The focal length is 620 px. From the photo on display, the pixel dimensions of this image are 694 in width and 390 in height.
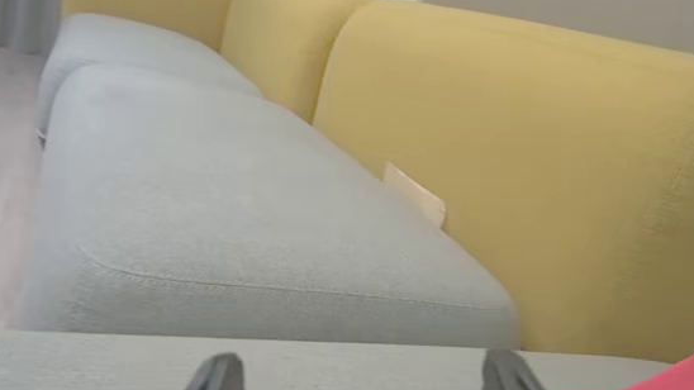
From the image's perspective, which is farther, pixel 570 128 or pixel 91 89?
pixel 91 89

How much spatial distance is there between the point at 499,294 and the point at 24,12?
332.2 cm

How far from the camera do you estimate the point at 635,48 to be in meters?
0.879

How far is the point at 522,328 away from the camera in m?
0.831

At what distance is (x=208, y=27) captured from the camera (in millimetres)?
2786

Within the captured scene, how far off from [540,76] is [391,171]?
0.377 metres

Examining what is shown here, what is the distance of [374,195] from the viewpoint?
98.7 cm

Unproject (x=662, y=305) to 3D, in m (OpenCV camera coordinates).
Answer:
(0.388, 0.134, 0.738)

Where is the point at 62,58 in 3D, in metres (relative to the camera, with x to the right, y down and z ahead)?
(-0.730, -0.343, 1.682)

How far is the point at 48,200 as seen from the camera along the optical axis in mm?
754

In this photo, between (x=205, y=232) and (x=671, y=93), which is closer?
(x=205, y=232)

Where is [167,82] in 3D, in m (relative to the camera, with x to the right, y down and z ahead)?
(-0.379, -0.231, 1.379)

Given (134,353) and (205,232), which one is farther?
(205,232)

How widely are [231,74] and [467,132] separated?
110.7 cm

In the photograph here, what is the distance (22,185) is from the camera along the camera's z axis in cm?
160.7

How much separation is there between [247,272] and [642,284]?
468mm

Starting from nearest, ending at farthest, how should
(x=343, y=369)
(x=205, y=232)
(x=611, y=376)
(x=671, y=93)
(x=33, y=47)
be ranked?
1. (x=343, y=369)
2. (x=611, y=376)
3. (x=205, y=232)
4. (x=671, y=93)
5. (x=33, y=47)

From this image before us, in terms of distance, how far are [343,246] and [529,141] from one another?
35.6 centimetres

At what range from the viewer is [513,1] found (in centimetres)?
154.1

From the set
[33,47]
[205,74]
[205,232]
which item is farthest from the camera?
[33,47]

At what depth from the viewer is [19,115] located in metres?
2.226

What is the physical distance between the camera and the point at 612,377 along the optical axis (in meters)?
0.541

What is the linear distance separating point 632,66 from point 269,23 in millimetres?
1499
